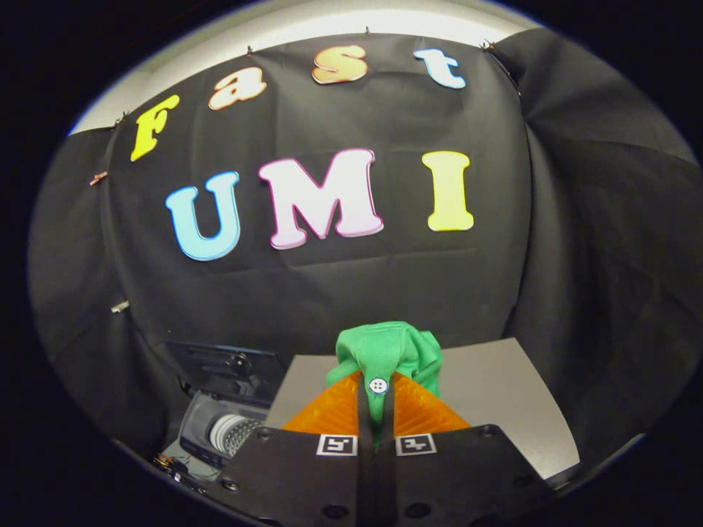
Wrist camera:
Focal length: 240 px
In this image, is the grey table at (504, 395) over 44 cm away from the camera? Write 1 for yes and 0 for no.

0

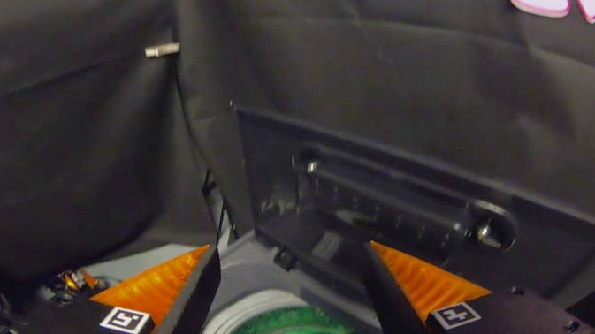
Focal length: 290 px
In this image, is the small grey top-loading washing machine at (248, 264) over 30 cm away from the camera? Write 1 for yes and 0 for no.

1

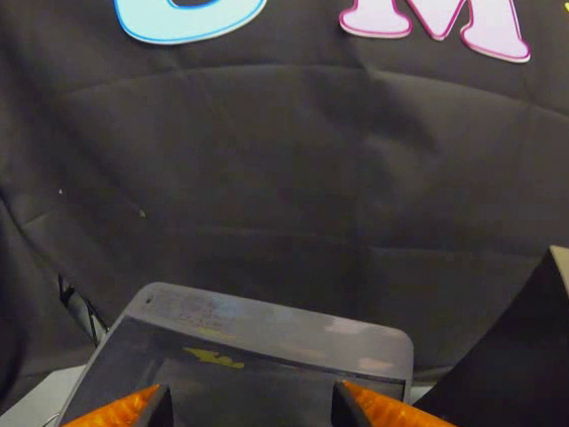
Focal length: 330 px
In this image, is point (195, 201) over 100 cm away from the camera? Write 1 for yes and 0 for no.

0

